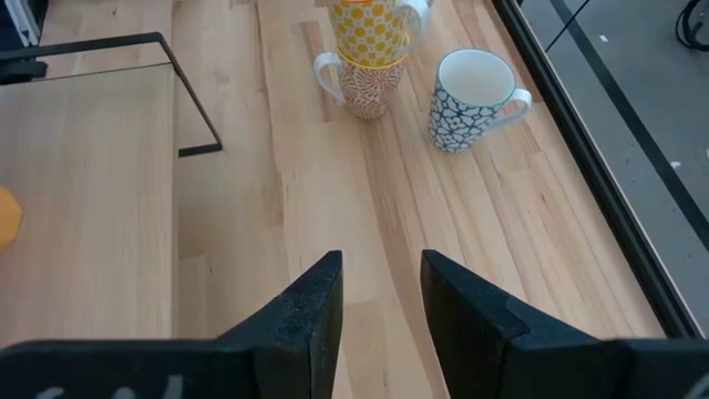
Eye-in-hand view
Which direction, right or left, takes the gripper closer to the patterned mug at (476, 89)?
(1) left
(2) right
(2)
Would the gripper fingertips undershoot the patterned mug at (476, 89) given a forward move of 20 centimeters?
(1) No
(2) Yes
(2)
In the displayed image, does the yellow dotted mug at (372, 22) lie down or up relative to the patterned mug at (476, 89)?
(1) down
(2) up
(2)
